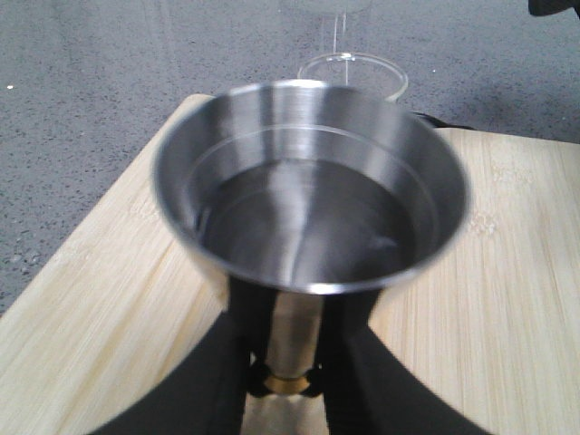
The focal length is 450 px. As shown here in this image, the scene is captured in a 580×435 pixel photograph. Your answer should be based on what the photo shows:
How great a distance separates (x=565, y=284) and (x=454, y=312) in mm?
53

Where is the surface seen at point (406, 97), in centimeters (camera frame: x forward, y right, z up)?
(34.5, 8.9, 7.8)

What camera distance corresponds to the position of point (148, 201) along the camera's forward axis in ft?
0.747

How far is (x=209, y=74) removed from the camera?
0.368 metres

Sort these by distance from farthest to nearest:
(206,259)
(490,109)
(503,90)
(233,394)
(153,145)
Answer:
1. (503,90)
2. (490,109)
3. (153,145)
4. (233,394)
5. (206,259)

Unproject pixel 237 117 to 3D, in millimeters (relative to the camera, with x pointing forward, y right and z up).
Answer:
(81, -10, 15)

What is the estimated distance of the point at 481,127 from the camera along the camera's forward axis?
315 millimetres

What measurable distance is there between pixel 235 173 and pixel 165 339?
0.362ft

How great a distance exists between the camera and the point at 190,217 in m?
0.078

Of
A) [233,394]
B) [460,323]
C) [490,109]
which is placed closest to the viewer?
[233,394]

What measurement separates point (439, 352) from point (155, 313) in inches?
4.37

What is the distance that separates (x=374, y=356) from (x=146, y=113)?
0.282 metres

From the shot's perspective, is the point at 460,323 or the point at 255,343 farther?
the point at 460,323

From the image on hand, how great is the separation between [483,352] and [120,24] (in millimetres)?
427

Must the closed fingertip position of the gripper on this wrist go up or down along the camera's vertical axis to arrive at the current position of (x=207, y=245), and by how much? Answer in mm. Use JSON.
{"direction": "up", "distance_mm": 24}

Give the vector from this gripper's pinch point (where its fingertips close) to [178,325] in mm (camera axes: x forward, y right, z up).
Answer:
(60, -43, -17)

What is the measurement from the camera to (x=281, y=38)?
0.423 m

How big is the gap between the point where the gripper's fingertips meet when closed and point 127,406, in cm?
7.6

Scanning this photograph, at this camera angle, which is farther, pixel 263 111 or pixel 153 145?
pixel 153 145

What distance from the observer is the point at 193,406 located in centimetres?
6.7

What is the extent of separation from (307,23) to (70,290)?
1.172ft

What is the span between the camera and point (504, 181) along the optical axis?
0.795ft

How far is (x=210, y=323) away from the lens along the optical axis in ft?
0.581

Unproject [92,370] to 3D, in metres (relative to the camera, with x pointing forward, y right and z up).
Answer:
(0.162, -0.071, -0.061)

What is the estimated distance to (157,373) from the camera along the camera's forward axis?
0.161 meters

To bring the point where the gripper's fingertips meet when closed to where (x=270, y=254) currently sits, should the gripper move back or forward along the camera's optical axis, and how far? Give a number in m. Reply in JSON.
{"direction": "back", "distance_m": 0.025}
